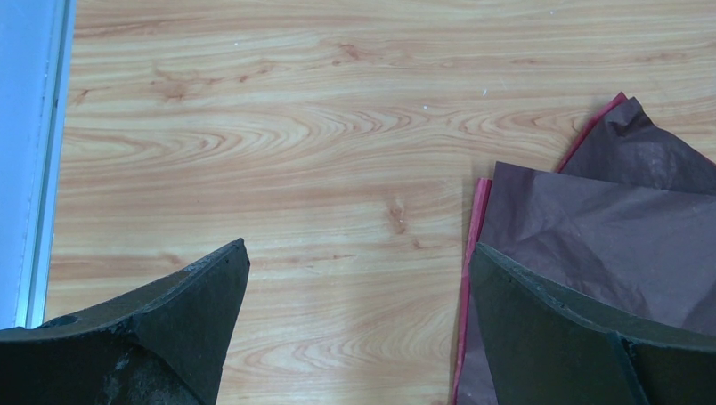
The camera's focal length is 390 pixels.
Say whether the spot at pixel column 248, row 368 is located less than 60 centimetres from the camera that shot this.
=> Yes.
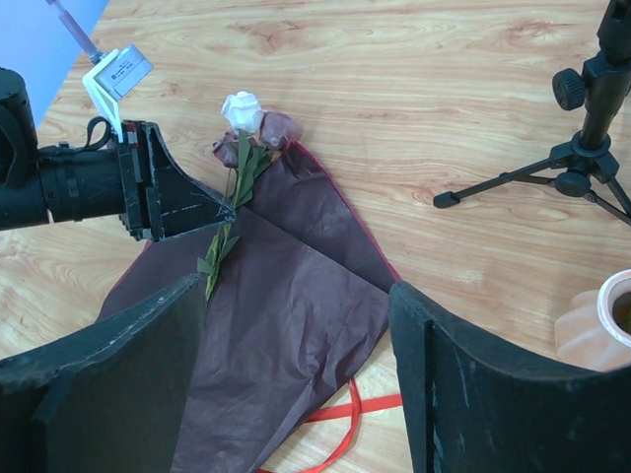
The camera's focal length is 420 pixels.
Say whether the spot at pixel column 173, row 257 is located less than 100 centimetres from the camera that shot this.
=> Yes.
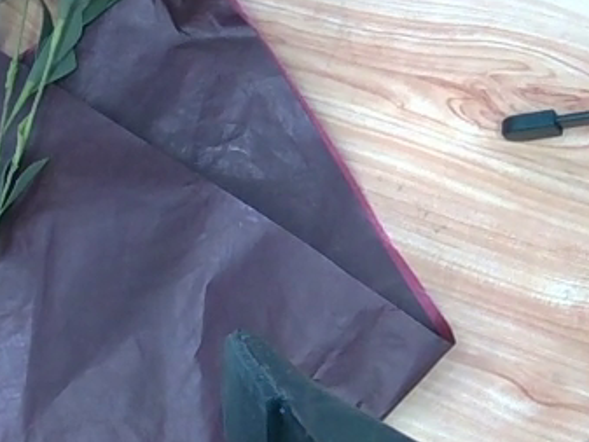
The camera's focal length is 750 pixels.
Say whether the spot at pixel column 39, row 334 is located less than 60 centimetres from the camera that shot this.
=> Yes.
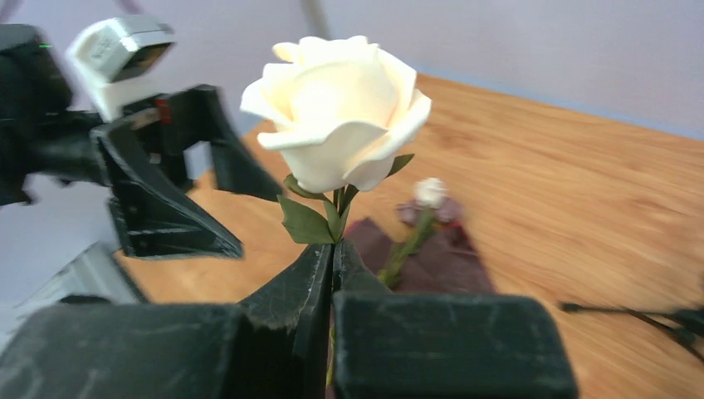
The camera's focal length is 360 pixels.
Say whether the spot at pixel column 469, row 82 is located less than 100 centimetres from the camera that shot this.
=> Yes.
